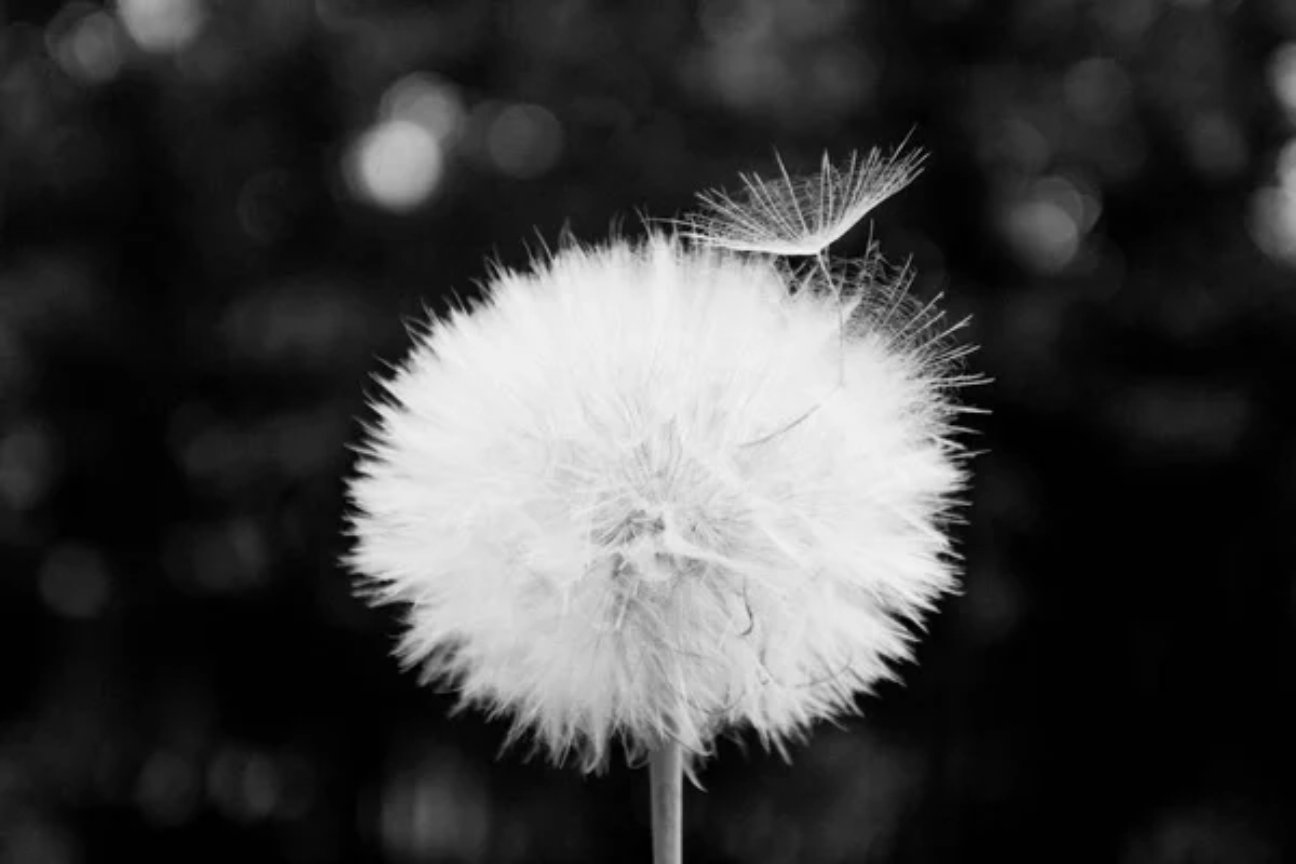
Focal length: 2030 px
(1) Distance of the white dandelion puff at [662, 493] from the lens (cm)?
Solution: 15.6 centimetres
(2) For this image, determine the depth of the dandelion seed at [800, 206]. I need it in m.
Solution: 0.163 metres
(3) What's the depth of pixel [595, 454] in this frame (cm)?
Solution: 15.5 centimetres
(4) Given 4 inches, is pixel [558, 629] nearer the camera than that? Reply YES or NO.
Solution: NO
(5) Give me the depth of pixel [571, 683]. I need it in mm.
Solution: 154 millimetres
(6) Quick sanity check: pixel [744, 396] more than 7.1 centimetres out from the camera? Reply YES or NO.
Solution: YES
